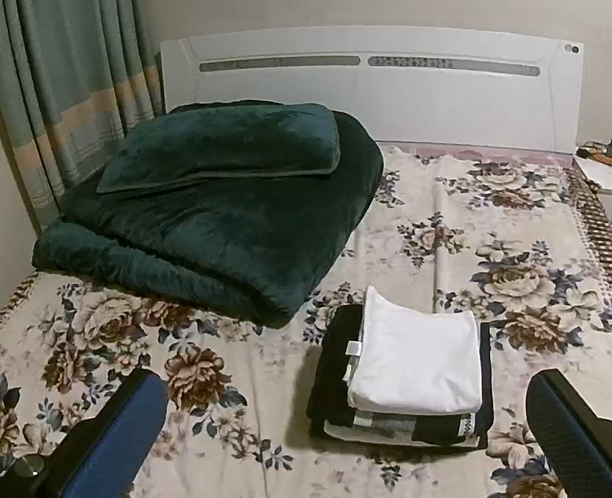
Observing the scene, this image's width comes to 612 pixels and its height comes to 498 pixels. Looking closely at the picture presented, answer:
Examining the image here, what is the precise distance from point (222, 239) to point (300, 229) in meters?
0.20

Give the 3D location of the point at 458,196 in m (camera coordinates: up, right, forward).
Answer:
(0.180, 0.528, 1.468)

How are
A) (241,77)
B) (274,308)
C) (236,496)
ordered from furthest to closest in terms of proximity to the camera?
(241,77)
(274,308)
(236,496)

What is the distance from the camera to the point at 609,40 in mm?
1418

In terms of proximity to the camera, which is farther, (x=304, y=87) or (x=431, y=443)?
(x=304, y=87)

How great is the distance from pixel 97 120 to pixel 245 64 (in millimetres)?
728

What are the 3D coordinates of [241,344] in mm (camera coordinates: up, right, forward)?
(-216, -149, 986)

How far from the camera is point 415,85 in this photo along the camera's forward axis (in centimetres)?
174.3

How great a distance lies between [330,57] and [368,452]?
1587 millimetres

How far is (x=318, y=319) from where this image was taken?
104.2cm

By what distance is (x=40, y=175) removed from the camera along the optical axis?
4.742 feet

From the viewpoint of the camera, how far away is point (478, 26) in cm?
157.5

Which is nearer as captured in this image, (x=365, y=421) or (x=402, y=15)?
(x=365, y=421)

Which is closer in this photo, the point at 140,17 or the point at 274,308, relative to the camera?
the point at 274,308

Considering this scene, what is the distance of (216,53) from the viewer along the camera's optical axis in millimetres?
1917

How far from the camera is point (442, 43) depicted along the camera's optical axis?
1.62 m

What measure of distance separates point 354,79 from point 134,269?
4.015ft

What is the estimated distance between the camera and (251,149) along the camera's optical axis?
51.45 inches

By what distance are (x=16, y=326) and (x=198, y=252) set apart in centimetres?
58.3

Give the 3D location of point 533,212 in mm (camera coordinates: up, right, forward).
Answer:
(121, 770, 1358)

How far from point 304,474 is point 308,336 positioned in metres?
0.34

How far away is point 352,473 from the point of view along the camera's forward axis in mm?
726

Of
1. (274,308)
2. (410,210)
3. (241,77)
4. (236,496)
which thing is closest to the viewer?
(236,496)
